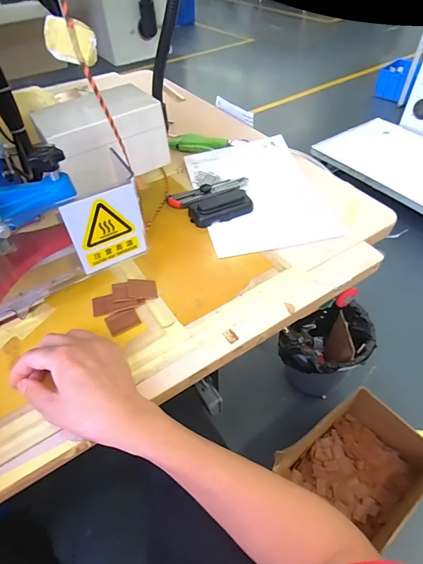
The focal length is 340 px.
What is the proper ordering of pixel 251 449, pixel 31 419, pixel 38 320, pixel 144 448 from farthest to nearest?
pixel 251 449, pixel 38 320, pixel 31 419, pixel 144 448

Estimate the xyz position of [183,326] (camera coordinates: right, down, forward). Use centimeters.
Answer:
(-3.5, 5.6, 43.2)

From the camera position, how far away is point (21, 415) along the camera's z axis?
359 mm

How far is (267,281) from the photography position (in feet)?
1.584

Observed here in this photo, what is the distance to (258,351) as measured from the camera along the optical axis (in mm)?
1230

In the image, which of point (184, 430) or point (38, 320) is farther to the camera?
point (38, 320)

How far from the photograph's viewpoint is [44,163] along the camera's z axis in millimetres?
350

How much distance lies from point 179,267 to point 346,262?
0.246 metres

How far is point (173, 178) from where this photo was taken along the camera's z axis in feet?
2.194

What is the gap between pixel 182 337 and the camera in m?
0.421

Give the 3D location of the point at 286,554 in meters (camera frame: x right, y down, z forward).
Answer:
(0.069, 0.252, 0.314)

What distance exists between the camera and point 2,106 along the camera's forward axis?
0.553 meters

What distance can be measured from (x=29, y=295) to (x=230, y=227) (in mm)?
310

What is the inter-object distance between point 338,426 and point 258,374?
302 mm

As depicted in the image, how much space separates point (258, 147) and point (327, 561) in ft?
2.148

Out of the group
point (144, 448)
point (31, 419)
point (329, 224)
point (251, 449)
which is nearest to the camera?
point (144, 448)

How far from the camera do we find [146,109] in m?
0.446

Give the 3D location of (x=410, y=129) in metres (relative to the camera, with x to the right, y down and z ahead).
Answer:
(1.248, -0.954, 2.130)

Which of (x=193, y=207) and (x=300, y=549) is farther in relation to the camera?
(x=193, y=207)

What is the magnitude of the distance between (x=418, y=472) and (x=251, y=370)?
1.830ft

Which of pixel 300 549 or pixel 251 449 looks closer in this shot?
pixel 300 549

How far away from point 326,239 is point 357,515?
0.811m

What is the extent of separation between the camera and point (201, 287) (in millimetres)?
474
